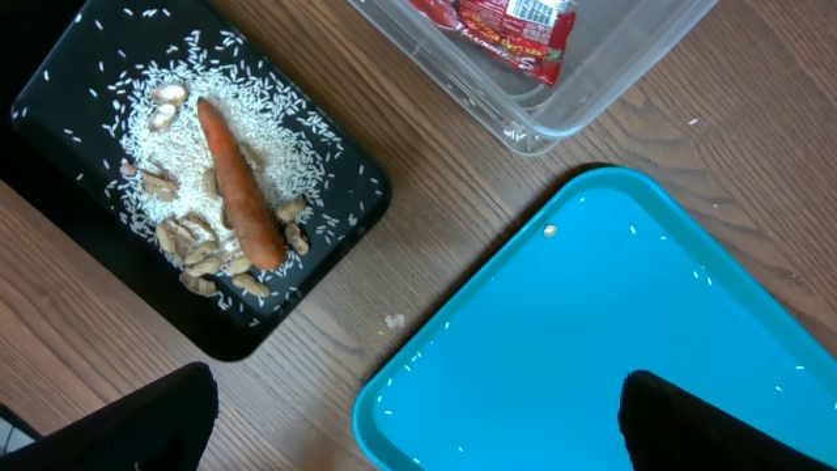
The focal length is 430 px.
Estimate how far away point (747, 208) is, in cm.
31.0
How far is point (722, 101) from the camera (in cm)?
29.8
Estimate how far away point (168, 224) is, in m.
0.32
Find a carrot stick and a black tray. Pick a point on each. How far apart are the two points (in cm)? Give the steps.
Carrot stick: pixel (254, 223), depth ≈ 29.9 cm
Black tray: pixel (42, 165), depth ≈ 32.0 cm
Offset in the image plane ≈ 17.7 cm
Depth offset = 32.0 - 29.9 = 2.1 cm
Total distance = √(offset in the image plane² + depth offset²) = √(17.7² + 2.1²) = 17.8 cm
